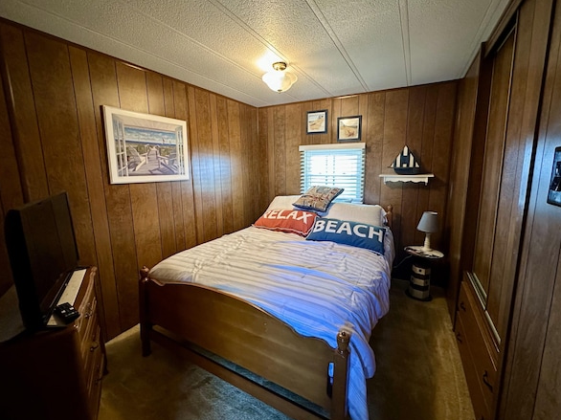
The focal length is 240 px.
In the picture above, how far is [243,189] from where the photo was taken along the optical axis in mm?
3570

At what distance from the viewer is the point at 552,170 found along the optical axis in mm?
739

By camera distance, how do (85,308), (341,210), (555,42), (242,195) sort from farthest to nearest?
(242,195) → (341,210) → (85,308) → (555,42)

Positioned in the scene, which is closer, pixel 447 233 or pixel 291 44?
pixel 291 44

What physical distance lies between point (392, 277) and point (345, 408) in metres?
2.33

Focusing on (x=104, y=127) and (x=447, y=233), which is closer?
(x=104, y=127)

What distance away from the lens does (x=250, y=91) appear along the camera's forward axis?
291cm

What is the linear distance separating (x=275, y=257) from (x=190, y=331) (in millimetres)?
802

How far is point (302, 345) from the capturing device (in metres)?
1.23

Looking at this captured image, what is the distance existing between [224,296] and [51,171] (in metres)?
1.51

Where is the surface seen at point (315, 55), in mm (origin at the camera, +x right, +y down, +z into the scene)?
(298, -1304, 2001)

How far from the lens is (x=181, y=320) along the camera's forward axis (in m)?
1.72

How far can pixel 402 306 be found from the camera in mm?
2532

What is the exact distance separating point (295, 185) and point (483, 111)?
88.2 inches

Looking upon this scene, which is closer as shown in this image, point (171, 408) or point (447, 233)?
point (171, 408)

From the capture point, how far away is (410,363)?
181 cm

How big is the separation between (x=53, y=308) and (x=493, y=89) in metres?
3.01

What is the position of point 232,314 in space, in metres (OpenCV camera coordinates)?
(-0.28, 0.61, 1.46)

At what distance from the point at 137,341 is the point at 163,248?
2.73 ft

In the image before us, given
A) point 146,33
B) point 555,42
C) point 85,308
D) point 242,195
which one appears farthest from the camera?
point 242,195

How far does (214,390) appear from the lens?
1.63 m

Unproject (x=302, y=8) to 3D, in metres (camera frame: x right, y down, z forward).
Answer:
(0.13, -1.19, 1.39)

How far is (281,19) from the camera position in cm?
150
